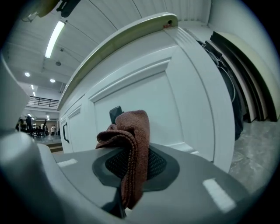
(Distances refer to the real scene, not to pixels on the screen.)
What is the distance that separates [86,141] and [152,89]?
256 millimetres

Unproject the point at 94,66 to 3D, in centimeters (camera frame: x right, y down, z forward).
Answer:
(-17.3, -16.3, 19.2)

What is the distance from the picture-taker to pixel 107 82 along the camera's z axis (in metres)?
0.14

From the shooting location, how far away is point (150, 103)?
11.3cm

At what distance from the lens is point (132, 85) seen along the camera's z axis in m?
0.13

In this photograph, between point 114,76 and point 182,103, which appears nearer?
point 182,103

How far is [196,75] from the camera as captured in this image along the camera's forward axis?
81 millimetres

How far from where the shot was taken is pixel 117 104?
13.9 cm

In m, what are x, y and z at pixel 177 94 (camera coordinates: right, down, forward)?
(0.059, -0.025, 0.095)

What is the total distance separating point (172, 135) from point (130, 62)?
0.17 metres

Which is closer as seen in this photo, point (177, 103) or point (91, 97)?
point (177, 103)

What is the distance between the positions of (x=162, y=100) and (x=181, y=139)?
7.1cm

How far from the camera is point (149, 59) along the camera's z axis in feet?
0.36

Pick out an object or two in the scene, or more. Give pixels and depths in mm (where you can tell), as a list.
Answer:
- cloth (129, 145)
- knob (114, 114): 115 mm

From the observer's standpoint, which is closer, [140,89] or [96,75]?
[140,89]

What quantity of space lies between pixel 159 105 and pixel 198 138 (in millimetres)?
82

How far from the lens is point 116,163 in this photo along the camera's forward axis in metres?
0.06

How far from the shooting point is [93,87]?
170 millimetres
